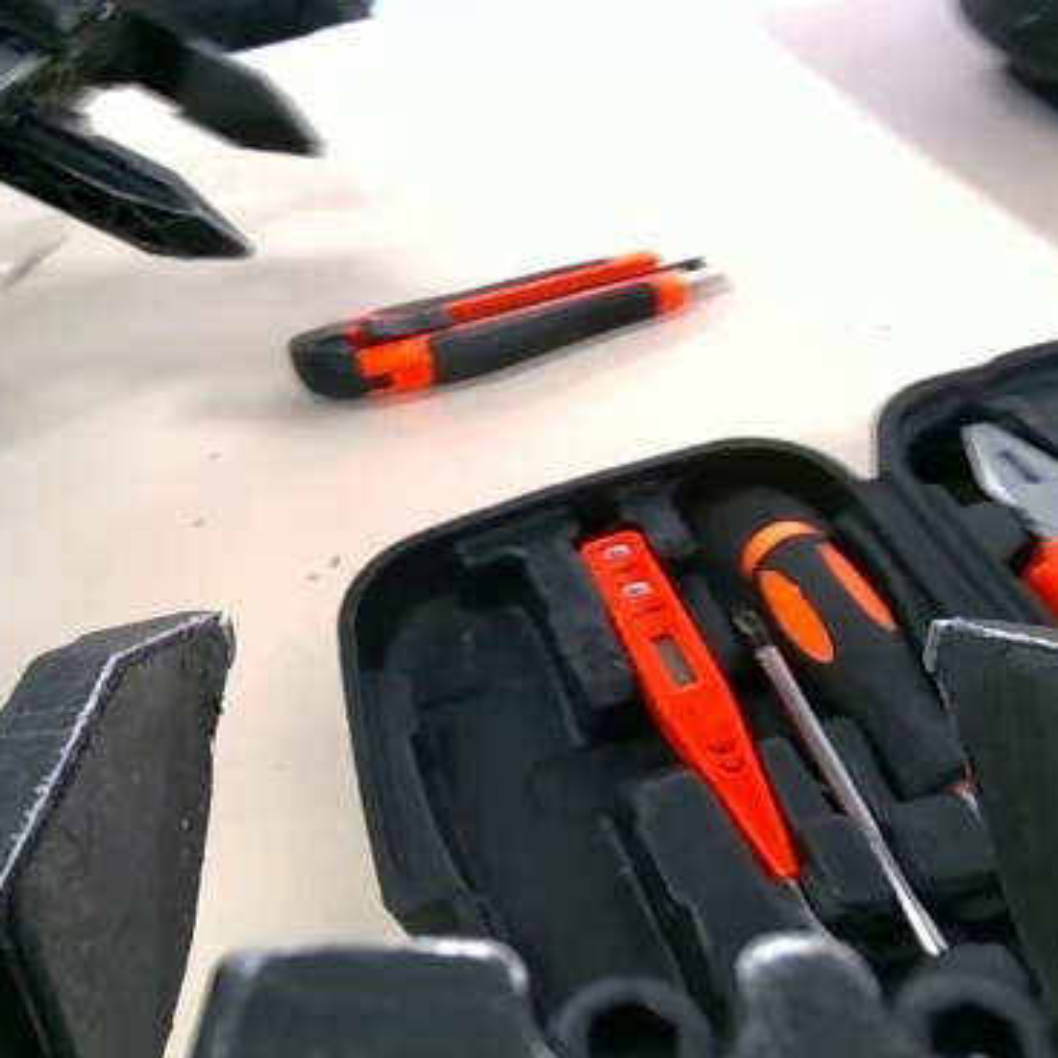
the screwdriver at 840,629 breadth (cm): 2.6
